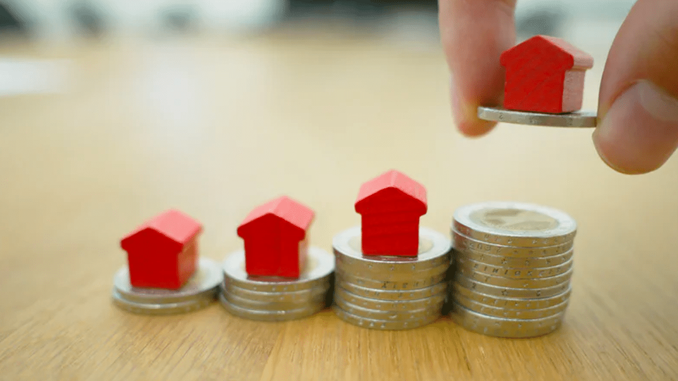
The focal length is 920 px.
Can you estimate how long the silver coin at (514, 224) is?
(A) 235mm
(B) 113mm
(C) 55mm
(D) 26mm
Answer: D
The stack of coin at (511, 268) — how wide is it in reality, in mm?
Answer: 25mm
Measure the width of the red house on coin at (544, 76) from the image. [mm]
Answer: 16mm
